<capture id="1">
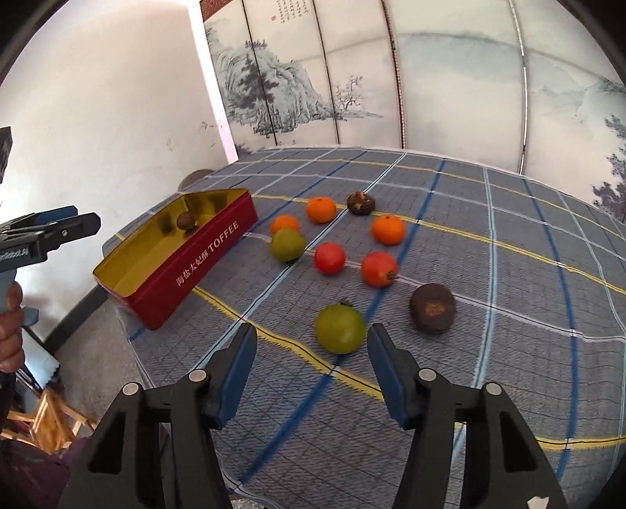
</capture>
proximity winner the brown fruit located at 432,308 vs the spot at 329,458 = the spot at 329,458
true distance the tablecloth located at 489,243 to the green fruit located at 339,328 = 0.22 m
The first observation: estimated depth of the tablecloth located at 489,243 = 0.23 m
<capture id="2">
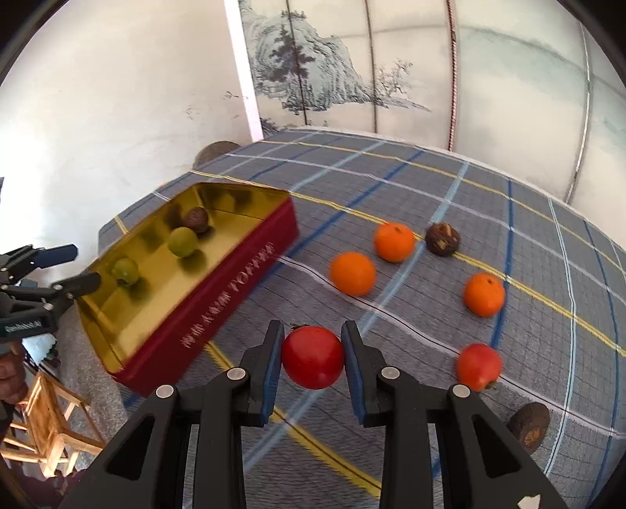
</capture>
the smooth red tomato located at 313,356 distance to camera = 0.10 m
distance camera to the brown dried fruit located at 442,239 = 0.21 m
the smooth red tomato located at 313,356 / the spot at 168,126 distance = 1.76 m
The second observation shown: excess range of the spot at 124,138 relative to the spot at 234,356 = 0.84 m
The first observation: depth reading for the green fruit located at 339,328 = 0.16 m
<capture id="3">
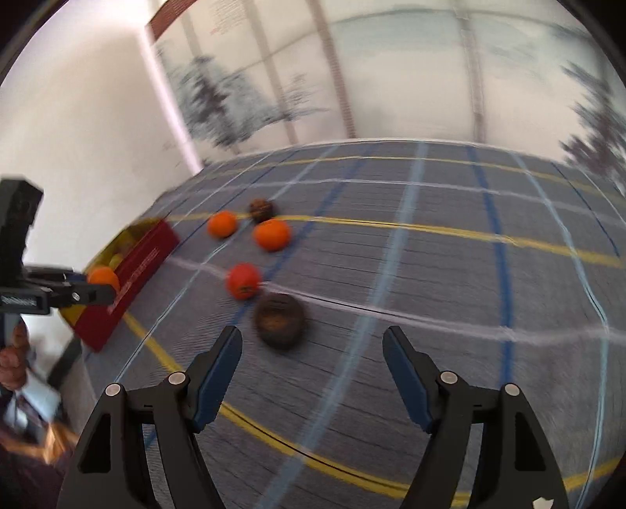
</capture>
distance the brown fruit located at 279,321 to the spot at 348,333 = 0.05 m
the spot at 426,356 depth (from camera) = 0.08 m
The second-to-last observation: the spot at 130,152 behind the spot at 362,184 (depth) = 0.75 m
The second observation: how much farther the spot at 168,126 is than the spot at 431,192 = 0.89 m
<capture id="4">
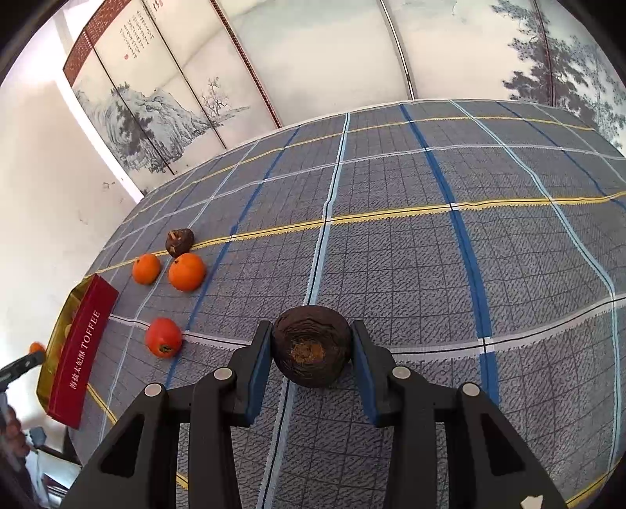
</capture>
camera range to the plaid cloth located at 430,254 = 0.14 m
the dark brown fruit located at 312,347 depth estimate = 0.10 m
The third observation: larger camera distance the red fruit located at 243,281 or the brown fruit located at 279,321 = the red fruit
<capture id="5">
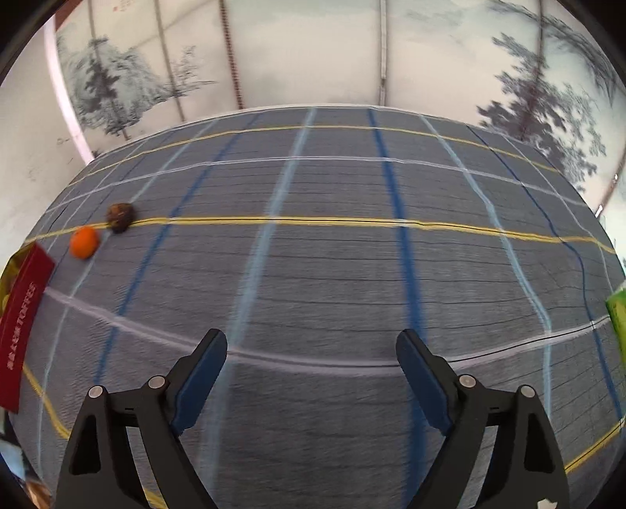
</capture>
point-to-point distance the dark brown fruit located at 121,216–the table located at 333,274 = 0.23 m
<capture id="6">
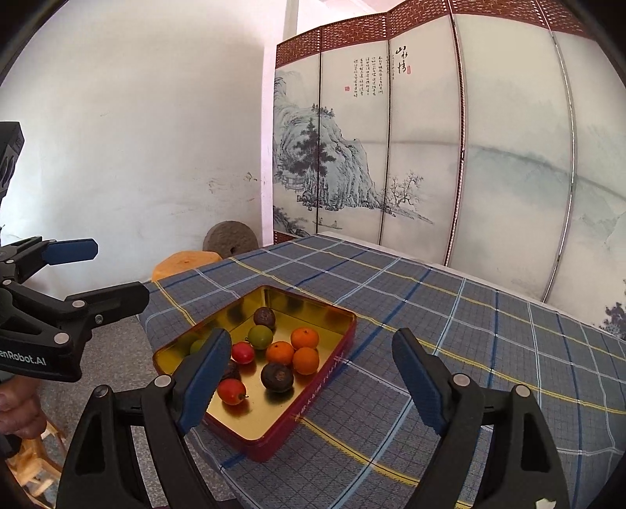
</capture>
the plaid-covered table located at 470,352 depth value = 0.31 m
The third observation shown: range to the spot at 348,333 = 0.16 m
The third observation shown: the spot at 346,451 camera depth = 0.10 m
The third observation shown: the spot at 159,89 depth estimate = 1.24 m
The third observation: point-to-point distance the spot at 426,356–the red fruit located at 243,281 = 0.15 m
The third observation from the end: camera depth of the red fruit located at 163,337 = 0.15 m
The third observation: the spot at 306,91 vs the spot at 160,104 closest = the spot at 306,91
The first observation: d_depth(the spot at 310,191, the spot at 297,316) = 0.21 m
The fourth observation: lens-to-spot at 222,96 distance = 0.80 m
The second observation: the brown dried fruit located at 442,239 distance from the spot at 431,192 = 0.14 m
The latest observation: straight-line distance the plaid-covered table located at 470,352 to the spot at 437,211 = 0.80 m
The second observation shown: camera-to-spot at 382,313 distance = 0.18 m
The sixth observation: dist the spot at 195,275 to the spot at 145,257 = 1.23 m
